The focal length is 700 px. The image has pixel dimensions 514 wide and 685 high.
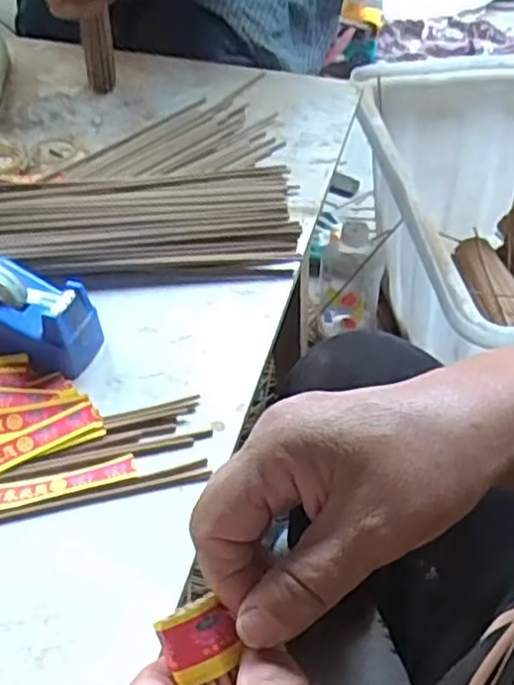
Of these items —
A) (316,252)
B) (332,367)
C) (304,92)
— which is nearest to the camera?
(332,367)

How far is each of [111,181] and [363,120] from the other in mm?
442

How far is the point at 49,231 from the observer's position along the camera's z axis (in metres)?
0.58

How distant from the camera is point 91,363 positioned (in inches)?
19.93

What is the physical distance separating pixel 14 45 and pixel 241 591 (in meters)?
0.83

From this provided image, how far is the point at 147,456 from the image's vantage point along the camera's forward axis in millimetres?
446

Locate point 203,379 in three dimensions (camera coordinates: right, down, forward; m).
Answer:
(-0.037, 0.028, 0.494)

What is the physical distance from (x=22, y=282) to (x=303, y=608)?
1.193 feet

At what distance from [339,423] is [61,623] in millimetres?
242

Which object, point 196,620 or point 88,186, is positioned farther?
point 88,186

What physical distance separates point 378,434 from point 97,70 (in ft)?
2.25

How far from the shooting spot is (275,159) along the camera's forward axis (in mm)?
700

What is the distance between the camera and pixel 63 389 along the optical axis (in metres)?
0.48

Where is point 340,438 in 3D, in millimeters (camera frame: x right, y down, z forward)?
(25, 29, 209)

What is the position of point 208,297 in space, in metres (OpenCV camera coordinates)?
(-0.037, -0.032, 0.558)

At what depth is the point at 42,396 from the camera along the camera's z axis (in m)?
0.48

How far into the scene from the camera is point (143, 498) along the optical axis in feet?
1.39

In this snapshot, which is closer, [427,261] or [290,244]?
[290,244]

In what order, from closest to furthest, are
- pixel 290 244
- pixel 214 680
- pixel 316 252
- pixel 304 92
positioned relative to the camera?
pixel 214 680 < pixel 290 244 < pixel 304 92 < pixel 316 252

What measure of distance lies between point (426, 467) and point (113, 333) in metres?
0.35

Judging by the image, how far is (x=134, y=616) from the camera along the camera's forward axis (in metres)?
0.37

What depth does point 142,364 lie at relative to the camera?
0.51 metres

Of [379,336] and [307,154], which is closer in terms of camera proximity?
[379,336]
